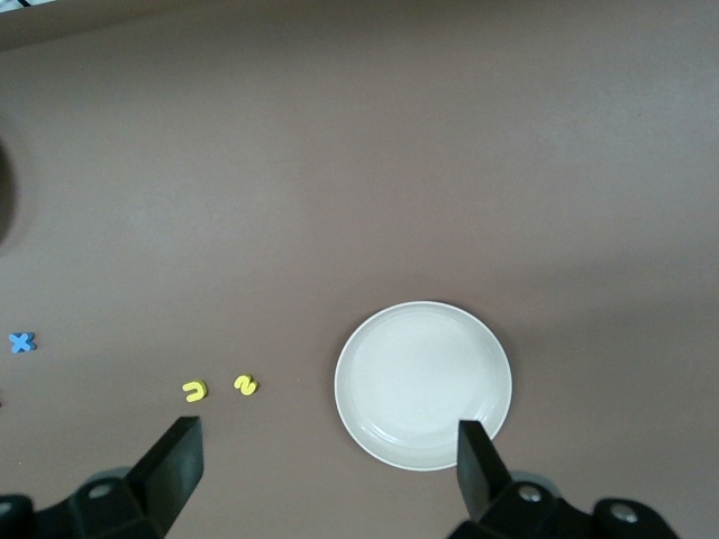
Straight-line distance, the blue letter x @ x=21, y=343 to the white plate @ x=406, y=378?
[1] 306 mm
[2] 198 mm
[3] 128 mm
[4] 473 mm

4

